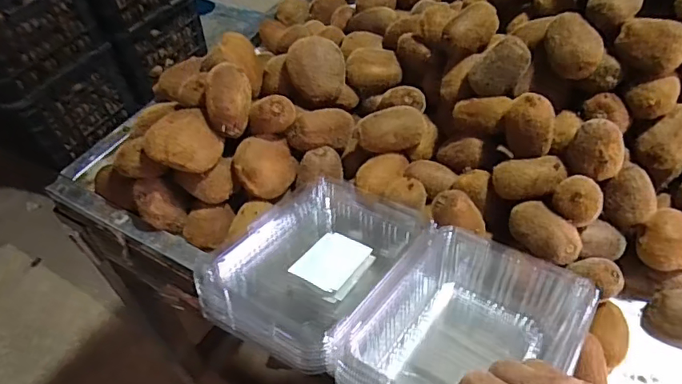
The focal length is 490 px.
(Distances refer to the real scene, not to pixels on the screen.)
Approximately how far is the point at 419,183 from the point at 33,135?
121.5 centimetres

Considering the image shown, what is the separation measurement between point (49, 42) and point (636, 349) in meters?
1.35

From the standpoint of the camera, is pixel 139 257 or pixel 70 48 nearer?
pixel 139 257

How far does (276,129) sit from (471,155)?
0.618ft

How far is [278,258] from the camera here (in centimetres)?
45.1

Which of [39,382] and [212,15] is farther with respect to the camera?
[212,15]

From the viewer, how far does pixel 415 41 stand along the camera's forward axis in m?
0.54

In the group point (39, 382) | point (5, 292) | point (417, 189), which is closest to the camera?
point (417, 189)

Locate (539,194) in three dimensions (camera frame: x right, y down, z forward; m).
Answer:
(0.171, 0.002, 0.425)

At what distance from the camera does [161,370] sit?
1126mm

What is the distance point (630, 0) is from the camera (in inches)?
16.34

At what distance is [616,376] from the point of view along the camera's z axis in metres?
0.41

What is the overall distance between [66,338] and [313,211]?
42.70 inches

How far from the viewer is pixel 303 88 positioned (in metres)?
0.52

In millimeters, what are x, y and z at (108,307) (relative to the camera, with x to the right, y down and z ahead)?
(-596, 297, 1267)

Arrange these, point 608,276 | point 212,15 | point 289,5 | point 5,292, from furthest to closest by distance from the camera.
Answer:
point 212,15 → point 5,292 → point 289,5 → point 608,276

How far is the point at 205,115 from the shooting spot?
1.573 ft

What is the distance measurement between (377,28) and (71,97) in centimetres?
104.9

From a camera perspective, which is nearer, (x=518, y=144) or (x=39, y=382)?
(x=518, y=144)

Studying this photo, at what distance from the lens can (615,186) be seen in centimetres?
42.0

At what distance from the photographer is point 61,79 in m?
1.26

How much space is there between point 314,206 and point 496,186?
0.17 meters

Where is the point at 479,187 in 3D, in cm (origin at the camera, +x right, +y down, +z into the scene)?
(12.6, -0.4, 45.1)
